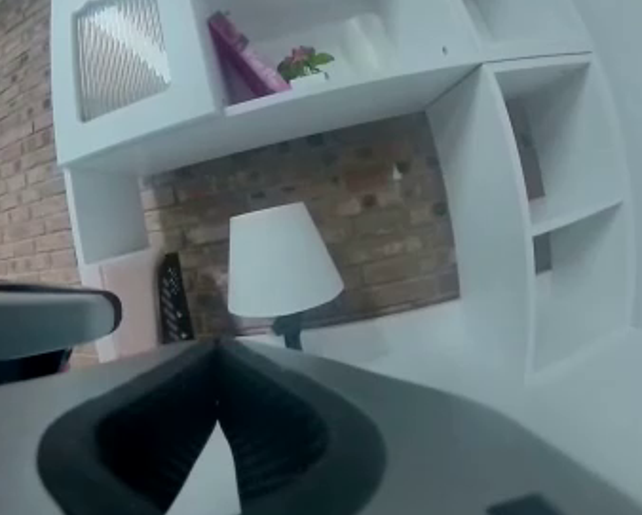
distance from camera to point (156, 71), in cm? Approximately 31.6 centimetres.
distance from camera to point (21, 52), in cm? Approximately 47.5 centimetres.
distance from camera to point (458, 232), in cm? Approximately 61.5 centimetres.
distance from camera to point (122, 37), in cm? Approximately 29.8 centimetres.
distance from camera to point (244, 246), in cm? Approximately 46.8 centimetres.
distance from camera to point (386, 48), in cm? Approximately 57.2 centimetres.
